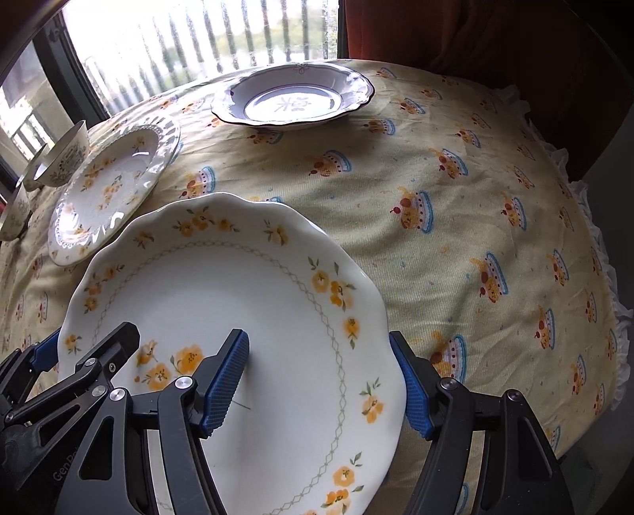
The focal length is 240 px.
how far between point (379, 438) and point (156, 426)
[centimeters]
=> 8.6cm
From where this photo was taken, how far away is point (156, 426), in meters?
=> 0.061m
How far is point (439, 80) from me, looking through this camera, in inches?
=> 10.8in
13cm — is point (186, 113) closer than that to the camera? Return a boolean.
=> false
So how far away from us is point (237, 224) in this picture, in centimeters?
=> 13.5cm
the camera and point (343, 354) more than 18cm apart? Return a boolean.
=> false
